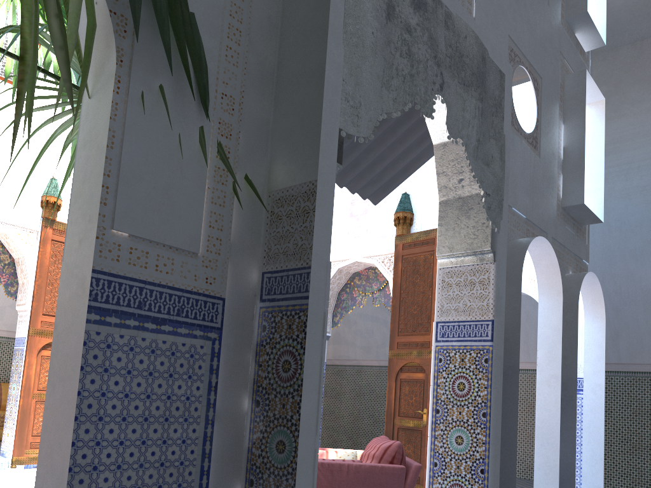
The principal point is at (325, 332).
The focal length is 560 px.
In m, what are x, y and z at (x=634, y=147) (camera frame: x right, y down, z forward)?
(3.54, -2.12, 6.38)

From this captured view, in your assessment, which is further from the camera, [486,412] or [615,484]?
[615,484]

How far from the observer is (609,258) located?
639cm

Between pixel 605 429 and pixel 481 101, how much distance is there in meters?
5.08

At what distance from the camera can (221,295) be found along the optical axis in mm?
1609

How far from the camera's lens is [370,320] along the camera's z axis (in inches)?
335

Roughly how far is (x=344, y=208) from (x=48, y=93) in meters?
3.29

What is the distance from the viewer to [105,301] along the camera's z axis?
1.34m

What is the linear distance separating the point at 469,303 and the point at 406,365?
279 centimetres

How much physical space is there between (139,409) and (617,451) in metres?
6.05

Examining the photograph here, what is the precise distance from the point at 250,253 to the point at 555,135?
2972 millimetres

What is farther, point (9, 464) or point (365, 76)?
point (9, 464)

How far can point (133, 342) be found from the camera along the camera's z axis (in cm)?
140

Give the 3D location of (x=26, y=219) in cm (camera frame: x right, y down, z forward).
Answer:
(-299, -113, 557)

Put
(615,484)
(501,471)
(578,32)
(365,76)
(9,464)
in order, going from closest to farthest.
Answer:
(365,76), (501,471), (578,32), (9,464), (615,484)

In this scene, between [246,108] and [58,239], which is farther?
[58,239]

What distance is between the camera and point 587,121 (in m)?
4.33

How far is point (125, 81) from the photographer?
4.57ft

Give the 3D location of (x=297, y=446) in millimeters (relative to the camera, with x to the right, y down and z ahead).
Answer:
(-76, 316, 1539)

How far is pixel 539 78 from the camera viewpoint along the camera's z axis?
3.61m

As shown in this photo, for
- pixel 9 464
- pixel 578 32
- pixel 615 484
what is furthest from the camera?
pixel 615 484

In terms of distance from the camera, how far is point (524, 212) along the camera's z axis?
3.36m

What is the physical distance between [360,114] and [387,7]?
1.33 ft
